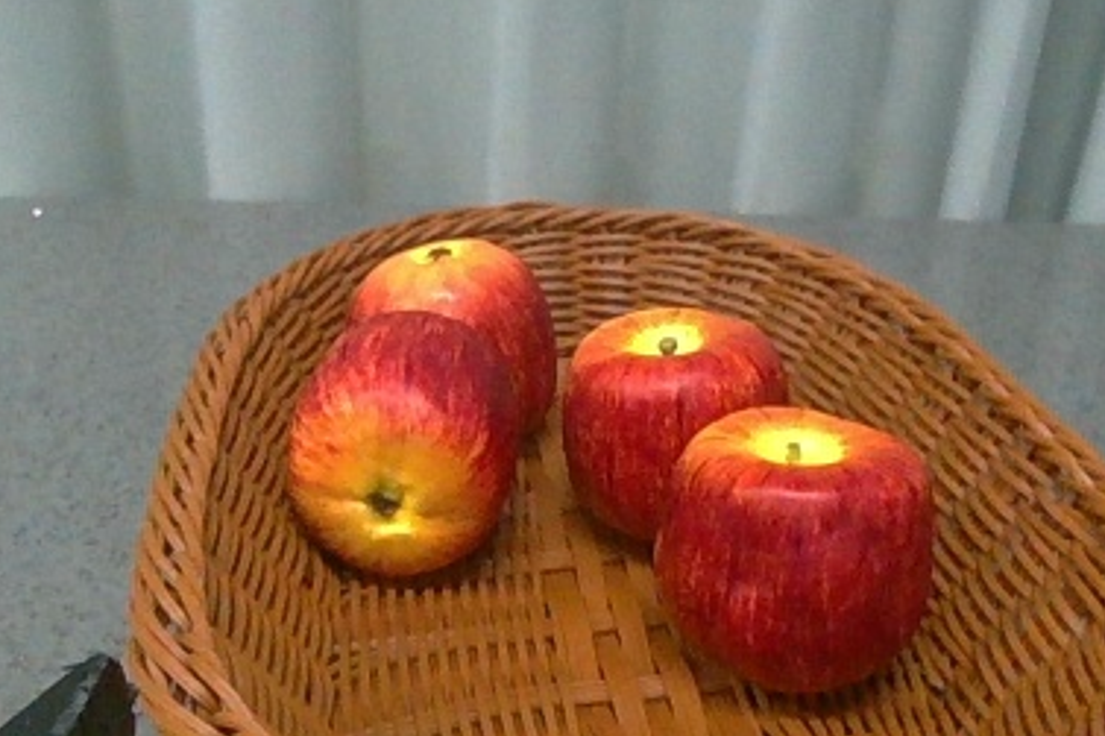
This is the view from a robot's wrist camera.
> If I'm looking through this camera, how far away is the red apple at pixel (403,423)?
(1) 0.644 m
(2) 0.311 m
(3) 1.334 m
(2)
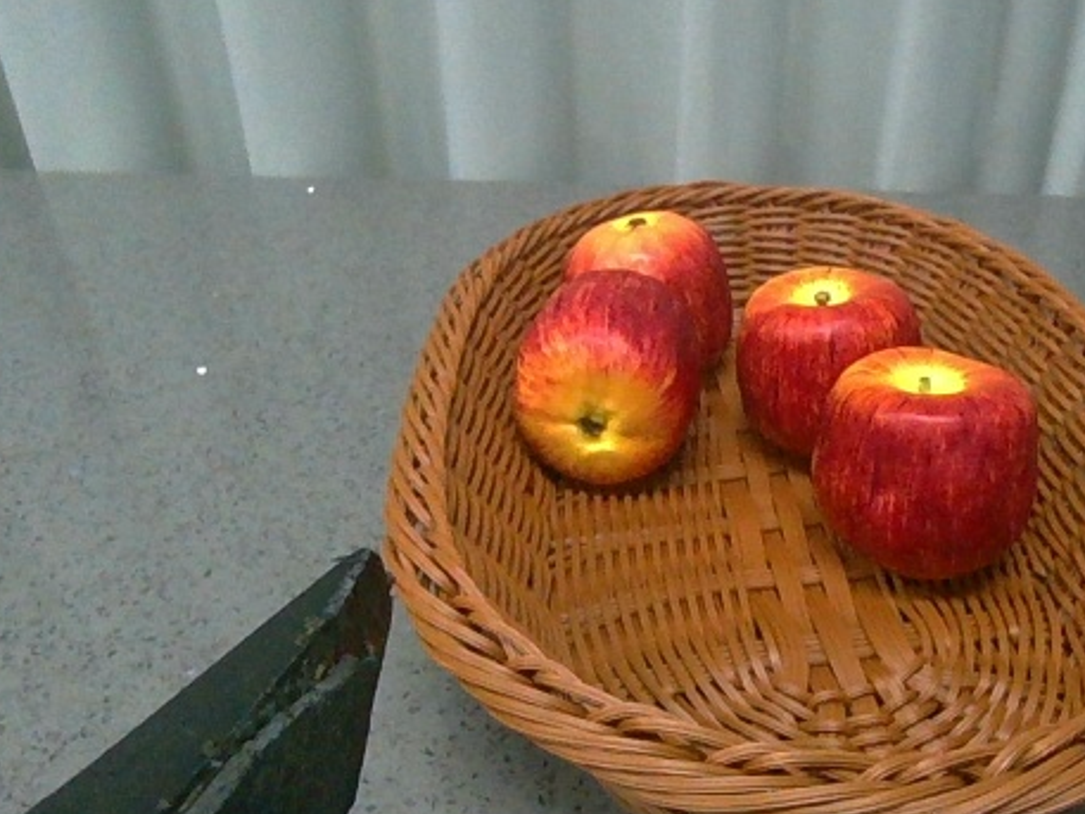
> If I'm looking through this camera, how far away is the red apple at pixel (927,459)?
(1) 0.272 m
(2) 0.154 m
(1)
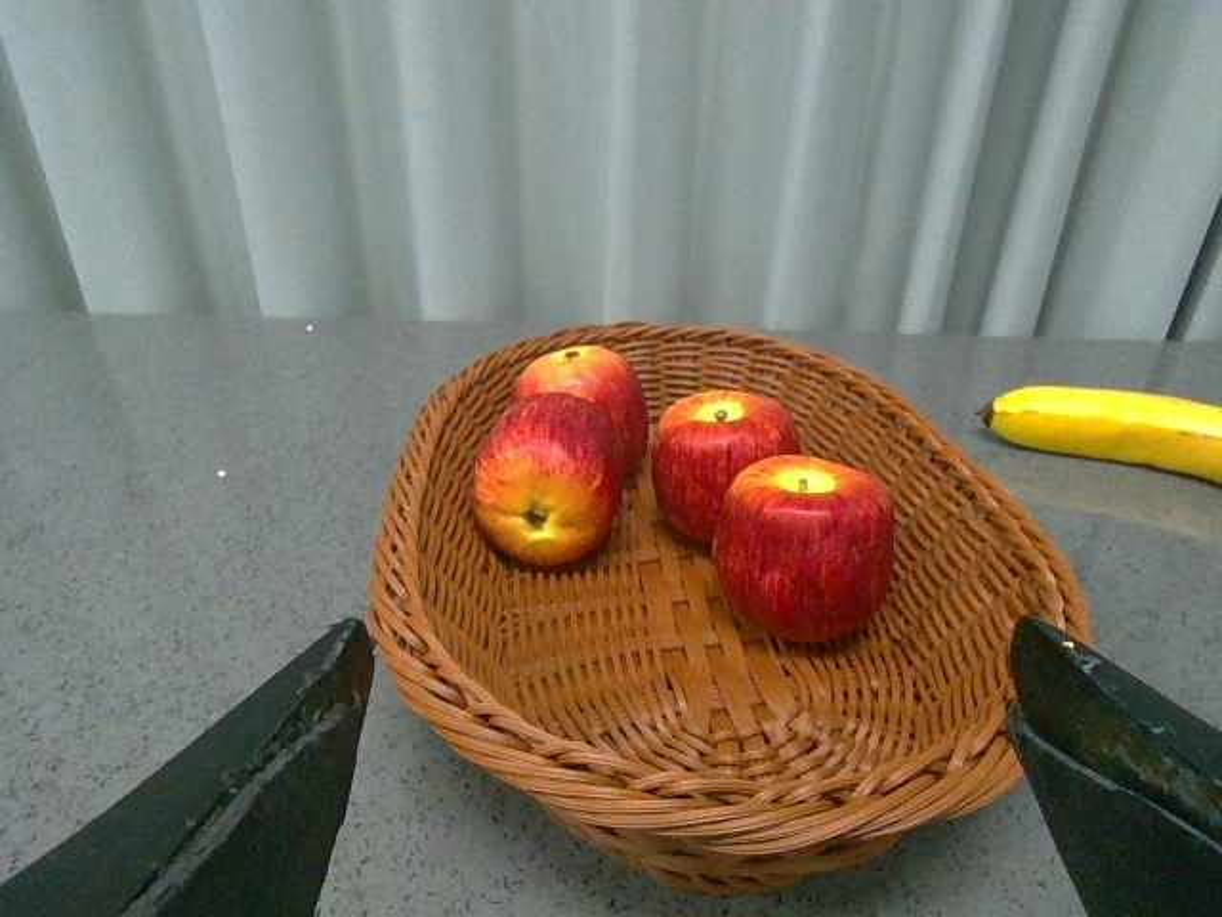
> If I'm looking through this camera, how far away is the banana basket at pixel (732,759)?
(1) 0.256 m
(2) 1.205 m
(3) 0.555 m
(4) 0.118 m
(1)
